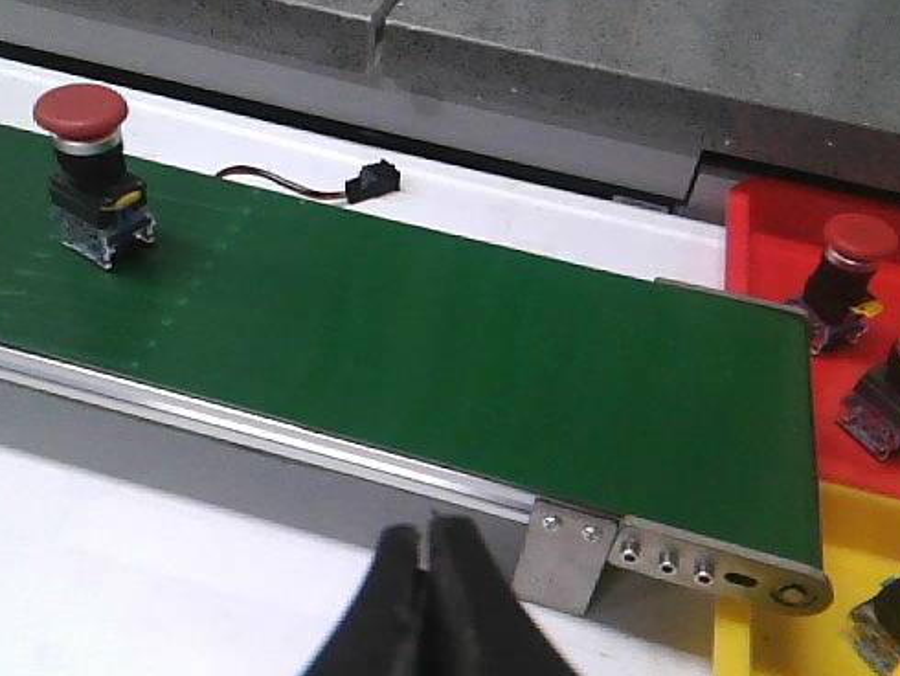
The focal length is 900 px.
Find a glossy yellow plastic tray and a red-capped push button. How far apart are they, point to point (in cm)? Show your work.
Glossy yellow plastic tray: pixel (790, 675), depth ~ 37.9 cm
Red-capped push button: pixel (81, 111), depth ~ 38.2 cm
Gap across the image ~ 37.8 cm
Depth gap = 38.2 - 37.9 = 0.3 cm
Straight-line distance = sqrt(gap across the image**2 + depth gap**2) = sqrt(37.8**2 + 0.3**2) = 37.8 cm
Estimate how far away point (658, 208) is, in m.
0.631
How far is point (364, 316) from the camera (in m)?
0.414
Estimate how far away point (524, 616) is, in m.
0.088
